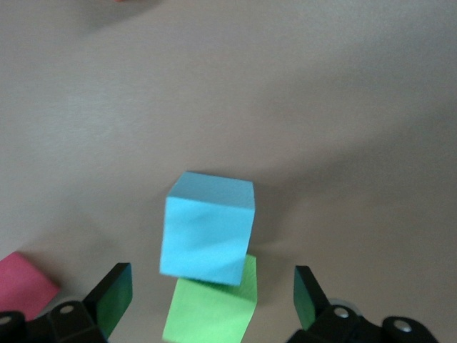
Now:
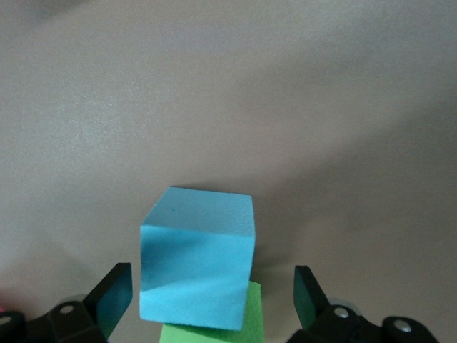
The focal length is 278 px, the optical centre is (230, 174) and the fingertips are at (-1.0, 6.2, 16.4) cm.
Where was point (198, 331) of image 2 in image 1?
[205, 286]
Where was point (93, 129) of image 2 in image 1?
[125, 121]
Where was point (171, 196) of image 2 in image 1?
[188, 178]
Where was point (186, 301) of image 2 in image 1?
[198, 260]
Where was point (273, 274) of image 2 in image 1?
[268, 250]
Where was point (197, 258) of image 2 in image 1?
[208, 224]
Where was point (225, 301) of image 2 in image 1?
[228, 261]
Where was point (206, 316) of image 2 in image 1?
[213, 273]
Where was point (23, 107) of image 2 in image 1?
[69, 100]
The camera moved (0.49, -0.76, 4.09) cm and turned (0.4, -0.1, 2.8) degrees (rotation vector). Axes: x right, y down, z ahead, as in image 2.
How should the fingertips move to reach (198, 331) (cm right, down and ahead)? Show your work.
In image 1: (205, 286)
Lens distortion: small
Corrected for the turn = (205, 286) rotated by (-0.4, 0.1, -2.8) degrees = (211, 289)
Disparity in y = 289 − 331 = -42 px
Pixels from centre = 289 − 174 = 115 px
Depth = (focal length × move down − pixels from centre × move ahead) / disparity = (278 × (-0.76) − 115 × 4.09) / (-42) = (-211.28 − 470.35) / (-42) = -681.63 / (-42) = 16.2 cm
Right of the camera ≈ -1.9 cm
Down from the camera ≈ 9.3 cm
Offset = (right, down, depth) − fingertips = (-1.9, 9.3, 16.2) − (-1.0, 6.2, 16.4) = (-0.9, 3.1, -0.2) cm
Would the fingertips close on that exact spot? no
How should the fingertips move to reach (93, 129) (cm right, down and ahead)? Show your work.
In image 1: (125, 121)
Lens distortion: small
Corrected for the turn = (125, 121) rotated by (-0.4, 0.1, -2.8) degrees = (123, 128)
Disparity in x = 123 − 93 = 30 px
Pixels from centre = 123 − 230 = -107 px
Depth = (focal length × move right − pixels from centre × move ahead) / disparity = (278 × 0.49 − (-107) × 4.09) / 30 = (136.22 − (-437.63)) / 30 = 573.85 / 30 = 19.1 cm
Right of the camera = (x − centre x) × depth / focal length = (93 − 230) × 19.1 / 278 = -9.4 cm
Down from the camera = (y − centre y) × depth / focal length = (129 − 174) × 19.1 / 278 = -3.1 cm
Offset = (right, down, depth) − fingertips = (-9.4, -3.1, 19.1) − (-1.0, 6.2, 16.4) = (-8.4, -9.3, 2.7) cm
Would the fingertips close on that exact spot? no
